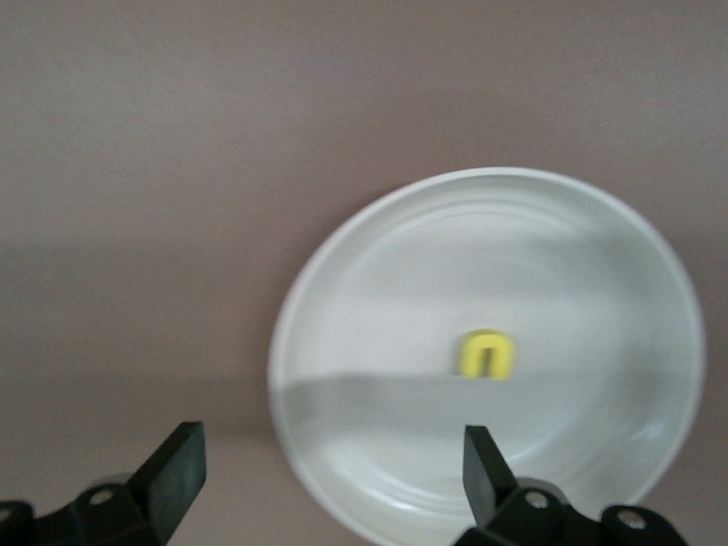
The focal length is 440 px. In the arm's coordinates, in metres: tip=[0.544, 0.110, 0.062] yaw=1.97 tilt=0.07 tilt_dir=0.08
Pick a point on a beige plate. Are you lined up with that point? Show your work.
Beige plate: at (340, 283)
Spot straight below the gripper: (346, 372)
Error right in the image ≈ -0.002 m
Error up in the image ≈ 0.046 m
Image right, in the arm's axes = (cos(yaw), sin(yaw)) = (cos(1.97), sin(1.97)) = (-0.389, 0.921)
Image up, in the arm's axes = (-sin(yaw), cos(yaw)) = (-0.921, -0.389)
Move = error right × image right + error up × image up = -0.002 × (-0.389, 0.921) + 0.046 × (-0.921, -0.389) = (-0.042, -0.020) m
Goal = tip + move = (0.544, 0.110) + (-0.042, -0.020) = (0.502, 0.090) m
Length of the move = √((-0.042)² + (-0.020)²) = 0.047 m
Lined up (within 0.02 m)? 0.047 ≥ 0.02, so no
